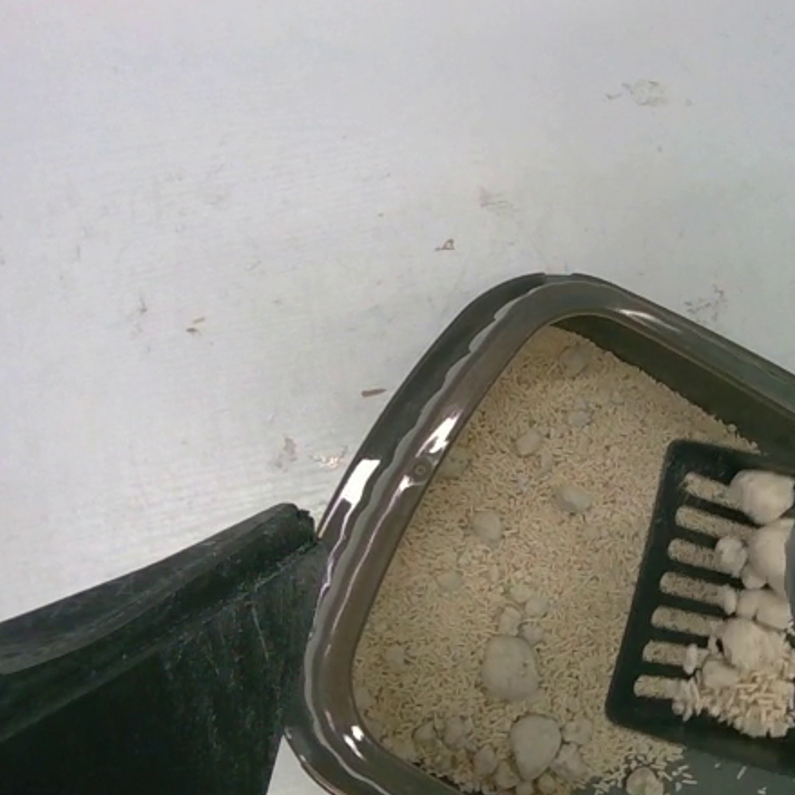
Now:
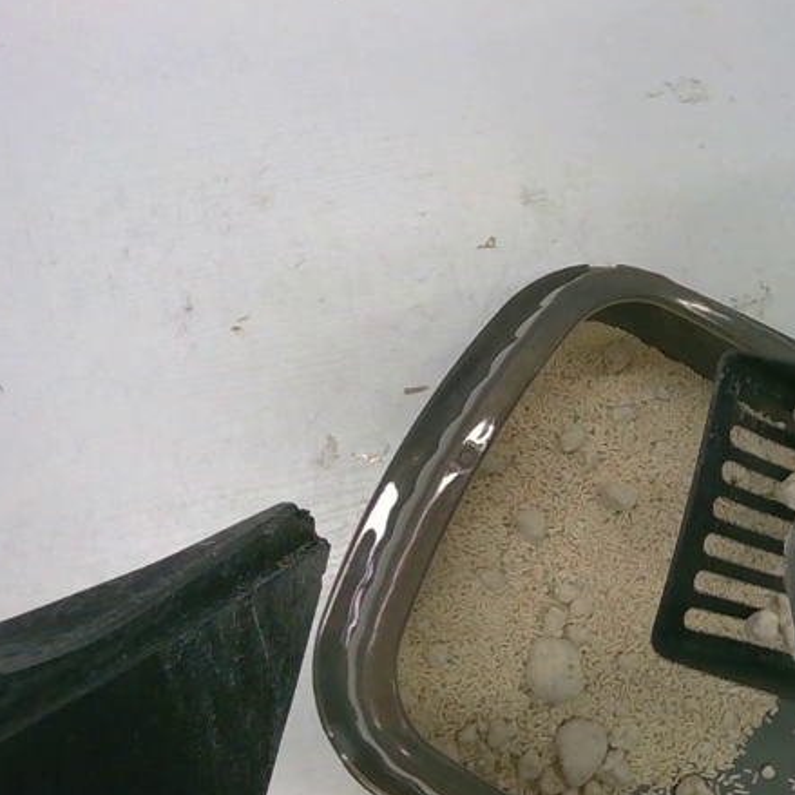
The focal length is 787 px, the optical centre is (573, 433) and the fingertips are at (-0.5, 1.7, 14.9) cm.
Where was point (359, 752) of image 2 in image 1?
[316, 753]
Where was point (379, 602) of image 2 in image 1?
[337, 606]
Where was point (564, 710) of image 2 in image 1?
[518, 707]
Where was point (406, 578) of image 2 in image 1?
[364, 582]
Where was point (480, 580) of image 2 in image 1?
[437, 582]
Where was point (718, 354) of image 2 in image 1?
[669, 363]
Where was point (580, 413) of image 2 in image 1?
[535, 418]
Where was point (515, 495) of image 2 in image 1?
[471, 498]
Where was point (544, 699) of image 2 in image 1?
[499, 697]
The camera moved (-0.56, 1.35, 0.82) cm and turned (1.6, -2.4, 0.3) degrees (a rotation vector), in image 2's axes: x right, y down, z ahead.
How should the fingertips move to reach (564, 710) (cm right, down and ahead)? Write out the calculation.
Match in image 1: (518, 707)
Lens distortion: small
Without the rotation = (518, 707) rotated by (-1.6, 2.4, -0.3) degrees = (552, 732)
Shift in y = 732 - 710 = 22 px
Pixels from centre = 732 - 433 = 299 px
Depth = (focal length * move down - pixels from centre * move ahead) / shift = (787 * 1.35 - 299 * 0.82) / 22 = (1062.45 - 245.18) / 22 = 817.27 / 22 = 37.1 cm
Right of the camera = (x - centre x) * depth / focal length = (564 - 573) * 37.1 / 787 = -0.4 cm
Down from the camera = (y - centre y) * depth / focal length = (710 - 433) * 37.1 / 787 = 13.1 cm
From the fingertips = (right, down, depth) - fingertips = (-0.4, 13.1, 37.1) - (-0.5, 1.7, 14.9) = (0.1, 11.4, 22.2) cm
Between the fingers? no
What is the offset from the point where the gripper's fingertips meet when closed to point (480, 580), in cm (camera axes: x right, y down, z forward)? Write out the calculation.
Match in image 1: (437, 582)
Lens distortion: small, but there's too little parallax to triangulate reliably
Estimated depth: about 37.0 cm
Right of the camera = (x - centre x) * depth / focal length = (480 - 573) * 37.0 / 787 = -4.4 cm
Down from the camera = (y - centre y) * depth / focal length = (580 - 433) * 37.0 / 787 = 6.9 cm
From the fingertips = (right, down, depth) - fingertips = (-4.4, 6.9, 37.0) - (-0.5, 1.7, 14.9) = (-3.9, 5.2, 22.1) cm
Between the fingers? no
